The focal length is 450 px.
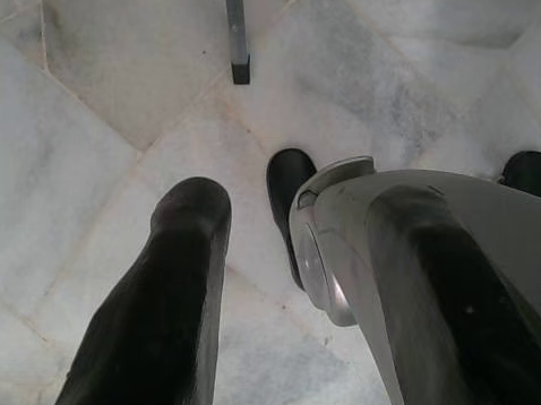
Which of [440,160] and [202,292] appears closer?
[202,292]

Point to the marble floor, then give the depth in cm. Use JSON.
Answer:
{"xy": [73, 84], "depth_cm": 57.6}

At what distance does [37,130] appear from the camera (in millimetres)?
582

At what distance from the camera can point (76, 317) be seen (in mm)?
611

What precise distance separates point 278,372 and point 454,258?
0.598 m

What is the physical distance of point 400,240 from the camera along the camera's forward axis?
0.082 m

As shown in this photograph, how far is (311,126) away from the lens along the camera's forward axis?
1.942 feet

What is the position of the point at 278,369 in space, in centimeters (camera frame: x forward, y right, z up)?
(62.3, 1.2, -22.8)

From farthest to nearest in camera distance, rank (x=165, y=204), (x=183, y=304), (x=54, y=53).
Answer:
(x=54, y=53)
(x=165, y=204)
(x=183, y=304)

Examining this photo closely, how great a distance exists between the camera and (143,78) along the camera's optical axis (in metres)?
0.577

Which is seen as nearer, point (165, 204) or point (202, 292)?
point (202, 292)

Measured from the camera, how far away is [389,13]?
57.9cm

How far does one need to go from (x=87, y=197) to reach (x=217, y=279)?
563 millimetres

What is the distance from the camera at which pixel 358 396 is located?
63.0 centimetres

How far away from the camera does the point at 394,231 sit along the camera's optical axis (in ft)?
0.280

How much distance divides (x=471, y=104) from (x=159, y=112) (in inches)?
16.26

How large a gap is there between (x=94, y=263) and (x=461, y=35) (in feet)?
1.881

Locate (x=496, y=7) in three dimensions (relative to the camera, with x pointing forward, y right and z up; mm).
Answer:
(581, 297, 257)
